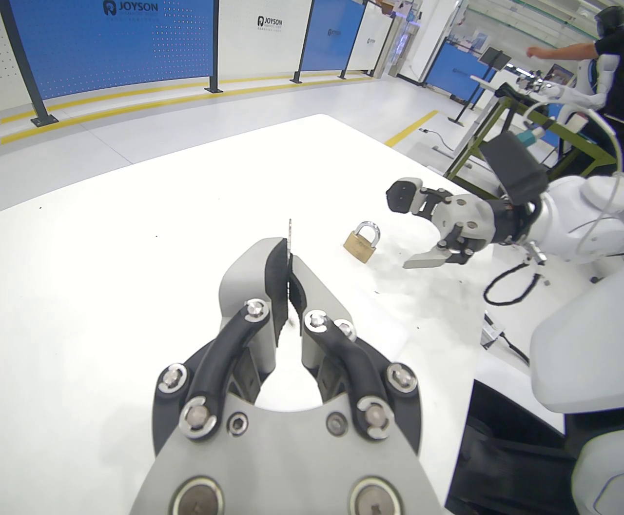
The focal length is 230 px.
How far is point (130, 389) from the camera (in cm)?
19.7
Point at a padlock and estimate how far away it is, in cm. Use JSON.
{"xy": [356, 244], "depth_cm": 35.6}
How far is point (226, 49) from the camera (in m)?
2.213
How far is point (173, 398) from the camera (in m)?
0.066
